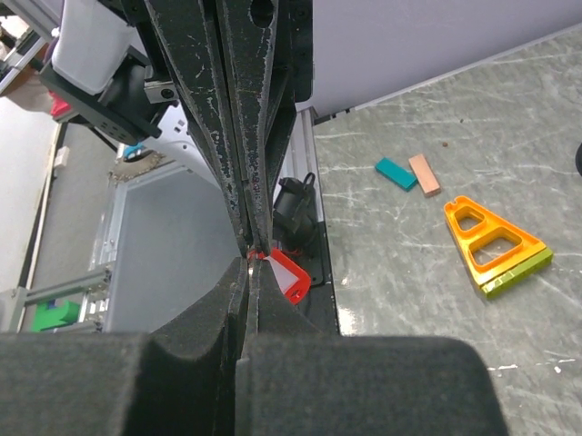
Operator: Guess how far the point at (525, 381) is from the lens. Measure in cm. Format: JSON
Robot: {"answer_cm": 49.0}
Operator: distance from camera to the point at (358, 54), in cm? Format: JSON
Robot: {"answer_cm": 73.6}
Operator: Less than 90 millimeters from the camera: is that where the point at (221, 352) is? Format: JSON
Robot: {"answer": true}
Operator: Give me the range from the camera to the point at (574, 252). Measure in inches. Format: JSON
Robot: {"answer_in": 21.0}
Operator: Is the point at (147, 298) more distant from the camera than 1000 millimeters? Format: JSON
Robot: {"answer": false}
